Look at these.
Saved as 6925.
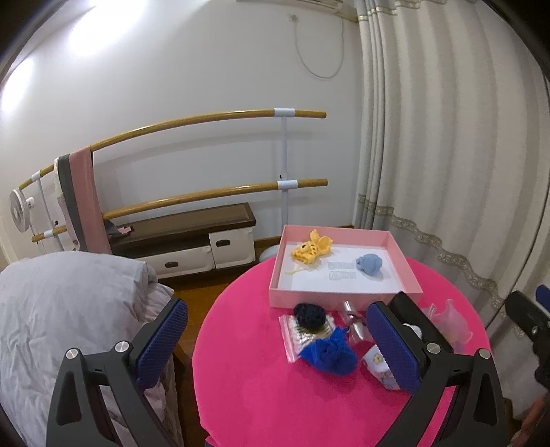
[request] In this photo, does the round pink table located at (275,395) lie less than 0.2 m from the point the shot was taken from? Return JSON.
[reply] {"answer": false}
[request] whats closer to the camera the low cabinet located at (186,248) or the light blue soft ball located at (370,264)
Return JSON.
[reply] {"answer": "light blue soft ball"}
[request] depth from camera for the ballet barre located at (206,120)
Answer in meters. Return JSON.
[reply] {"answer_m": 1.32}
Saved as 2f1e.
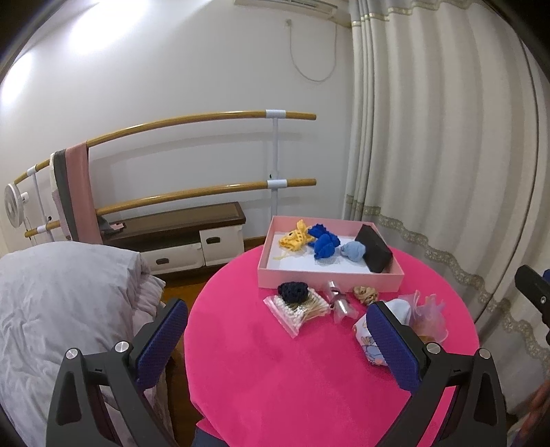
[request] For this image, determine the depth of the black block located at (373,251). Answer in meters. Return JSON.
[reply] {"answer_m": 0.48}
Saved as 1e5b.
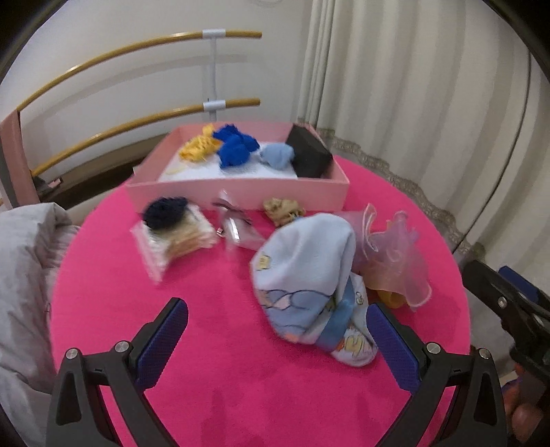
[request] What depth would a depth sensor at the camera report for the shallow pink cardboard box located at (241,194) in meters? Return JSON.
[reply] {"answer_m": 0.29}
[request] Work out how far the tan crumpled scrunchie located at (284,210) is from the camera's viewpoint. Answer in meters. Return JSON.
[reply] {"answer_m": 0.27}
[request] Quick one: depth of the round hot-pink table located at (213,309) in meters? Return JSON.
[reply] {"answer_m": 0.21}
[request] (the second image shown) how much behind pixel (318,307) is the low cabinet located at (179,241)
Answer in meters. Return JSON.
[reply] {"answer_m": 1.21}
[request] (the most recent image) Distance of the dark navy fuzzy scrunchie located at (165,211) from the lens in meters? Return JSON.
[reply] {"answer_m": 0.24}
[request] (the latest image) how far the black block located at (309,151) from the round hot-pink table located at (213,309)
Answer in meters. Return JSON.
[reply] {"answer_m": 0.26}
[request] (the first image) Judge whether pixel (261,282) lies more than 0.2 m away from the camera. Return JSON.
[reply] {"answer": true}
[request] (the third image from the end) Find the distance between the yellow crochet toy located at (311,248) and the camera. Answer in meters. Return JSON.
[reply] {"answer_m": 0.53}
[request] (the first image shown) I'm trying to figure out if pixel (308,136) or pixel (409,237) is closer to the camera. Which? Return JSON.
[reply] {"answer": "pixel (409,237)"}
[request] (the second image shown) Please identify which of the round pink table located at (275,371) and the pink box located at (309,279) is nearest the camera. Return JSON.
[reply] {"answer": "round pink table"}
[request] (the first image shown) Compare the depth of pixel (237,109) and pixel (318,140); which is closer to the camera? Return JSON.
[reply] {"answer": "pixel (237,109)"}
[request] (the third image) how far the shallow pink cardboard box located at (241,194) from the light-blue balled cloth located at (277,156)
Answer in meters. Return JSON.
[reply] {"answer_m": 0.11}
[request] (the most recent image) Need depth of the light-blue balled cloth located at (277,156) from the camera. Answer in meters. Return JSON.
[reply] {"answer_m": 0.35}
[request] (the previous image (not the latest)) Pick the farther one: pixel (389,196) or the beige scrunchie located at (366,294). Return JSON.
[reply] {"answer": "pixel (389,196)"}
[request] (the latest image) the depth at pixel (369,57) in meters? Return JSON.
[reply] {"answer_m": 0.87}
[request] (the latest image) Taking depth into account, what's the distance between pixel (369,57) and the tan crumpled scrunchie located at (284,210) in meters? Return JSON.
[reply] {"answer_m": 1.29}
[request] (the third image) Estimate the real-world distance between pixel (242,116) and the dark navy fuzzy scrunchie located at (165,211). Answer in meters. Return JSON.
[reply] {"answer_m": 1.72}
